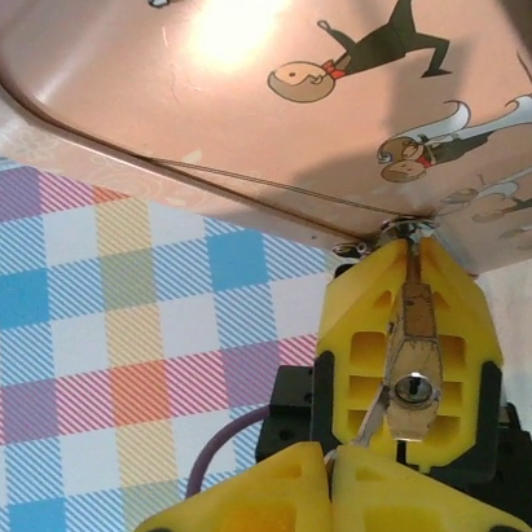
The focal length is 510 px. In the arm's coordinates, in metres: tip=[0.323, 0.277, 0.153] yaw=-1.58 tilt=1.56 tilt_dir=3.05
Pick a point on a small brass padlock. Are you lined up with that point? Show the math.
Small brass padlock: pixel (413, 357)
Where the gripper would land if lowered straight down: right of the image
Error right in the image ≈ -0.006 m
Error up in the image ≈ -0.027 m
Image right, in the arm's axes = (cos(yaw), sin(yaw)) = (cos(-1.58), sin(-1.58)) = (-0.009, -1.000)
Image up, in the arm's axes = (-sin(yaw), cos(yaw)) = (1.000, -0.009)
Move = error right × image right + error up × image up = -0.006 × (-0.009, -1.000) + (-0.027) × (1.000, -0.009) = (-0.027, 0.006) m
New position = tip + move = (0.323, 0.277) + (-0.027, 0.006) = (0.296, 0.283) m
Length of the move = √((-0.027)² + 0.006²) = 0.028 m
Lined up (within 0.02 m)? 0.028 ≥ 0.02, so no
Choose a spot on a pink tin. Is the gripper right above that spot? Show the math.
Pink tin: pixel (276, 86)
Where the gripper would land if lowered straight down: right of the image
Error right in the image ≈ -0.067 m
Error up in the image ≈ -0.027 m
Image right, in the arm's axes = (cos(yaw), sin(yaw)) = (cos(-1.58), sin(-1.58)) = (-0.009, -1.000)
Image up, in the arm's axes = (-sin(yaw), cos(yaw)) = (1.000, -0.009)
Move = error right × image right + error up × image up = -0.067 × (-0.009, -1.000) + (-0.027) × (1.000, -0.009) = (-0.026, 0.067) m
New position = tip + move = (0.323, 0.277) + (-0.026, 0.067) = (0.297, 0.344) m
Length of the move = √((-0.026)² + 0.067²) = 0.072 m
Lined up (within 0.02 m)? 0.072 ≥ 0.02, so no
